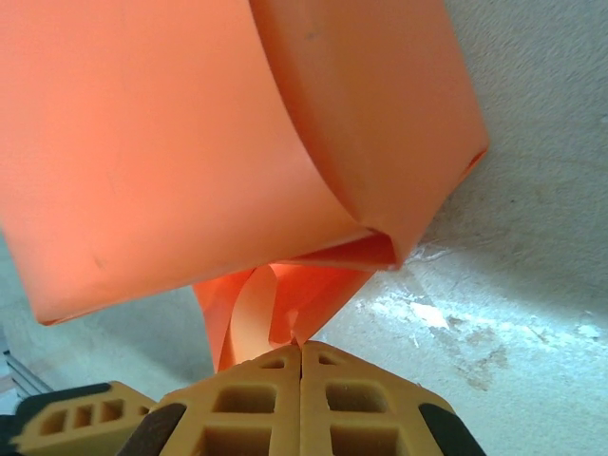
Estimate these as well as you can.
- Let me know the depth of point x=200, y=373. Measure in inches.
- 8.6in
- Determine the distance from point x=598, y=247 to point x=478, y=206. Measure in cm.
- 2.8cm
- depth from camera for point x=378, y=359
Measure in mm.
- 137mm
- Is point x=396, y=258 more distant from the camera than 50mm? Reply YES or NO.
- YES
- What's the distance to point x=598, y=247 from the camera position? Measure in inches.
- 3.5in
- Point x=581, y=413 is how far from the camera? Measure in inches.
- 3.9in
